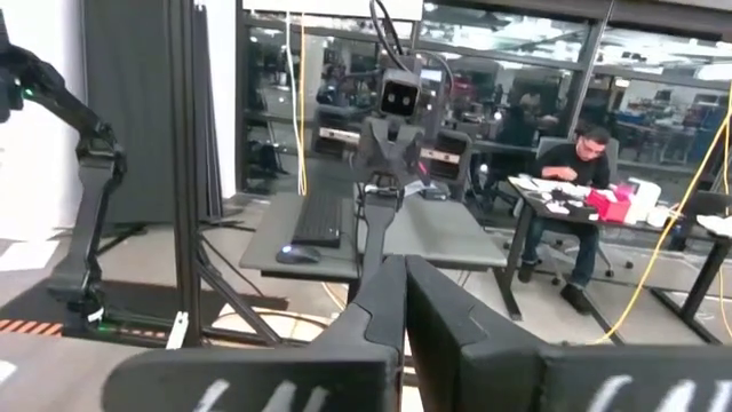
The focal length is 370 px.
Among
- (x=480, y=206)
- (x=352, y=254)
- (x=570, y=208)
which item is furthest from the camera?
(x=480, y=206)

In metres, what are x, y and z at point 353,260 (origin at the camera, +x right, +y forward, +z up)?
(-0.061, 1.148, -0.164)

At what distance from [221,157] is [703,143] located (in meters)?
5.082

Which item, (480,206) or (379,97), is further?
(480,206)

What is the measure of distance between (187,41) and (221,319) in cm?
63.1

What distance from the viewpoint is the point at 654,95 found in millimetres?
3867

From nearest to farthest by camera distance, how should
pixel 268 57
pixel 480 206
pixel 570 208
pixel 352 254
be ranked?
pixel 352 254, pixel 570 208, pixel 268 57, pixel 480 206

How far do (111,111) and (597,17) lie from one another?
434.4 centimetres

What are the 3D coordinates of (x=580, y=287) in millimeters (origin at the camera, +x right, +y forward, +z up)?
(1646, 2942, -643)

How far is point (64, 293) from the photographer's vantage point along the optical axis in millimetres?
745

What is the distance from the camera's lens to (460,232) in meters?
1.283

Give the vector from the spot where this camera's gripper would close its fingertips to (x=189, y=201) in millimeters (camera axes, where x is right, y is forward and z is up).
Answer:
(-347, 564, 28)

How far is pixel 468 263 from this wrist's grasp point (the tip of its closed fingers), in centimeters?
104.3

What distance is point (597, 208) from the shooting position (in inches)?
91.90

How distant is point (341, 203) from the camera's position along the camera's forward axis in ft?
4.963

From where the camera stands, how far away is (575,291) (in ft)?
9.613

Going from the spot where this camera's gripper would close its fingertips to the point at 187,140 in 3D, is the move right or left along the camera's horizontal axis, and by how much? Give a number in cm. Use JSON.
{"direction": "left", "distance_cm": 33.1}

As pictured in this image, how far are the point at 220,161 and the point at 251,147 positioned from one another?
0.571 meters

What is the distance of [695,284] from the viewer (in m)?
2.828

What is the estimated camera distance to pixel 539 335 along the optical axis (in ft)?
8.156

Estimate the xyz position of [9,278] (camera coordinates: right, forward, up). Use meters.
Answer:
(-2.173, 2.195, -0.426)

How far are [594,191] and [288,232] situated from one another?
2.091m

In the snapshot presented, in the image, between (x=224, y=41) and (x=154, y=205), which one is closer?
(x=154, y=205)

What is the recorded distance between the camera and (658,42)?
3.701m

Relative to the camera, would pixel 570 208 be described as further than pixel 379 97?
Yes

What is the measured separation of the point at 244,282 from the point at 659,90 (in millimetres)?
4444

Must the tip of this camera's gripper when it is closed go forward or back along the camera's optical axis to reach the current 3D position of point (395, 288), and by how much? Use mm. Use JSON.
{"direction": "back", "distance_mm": 28}
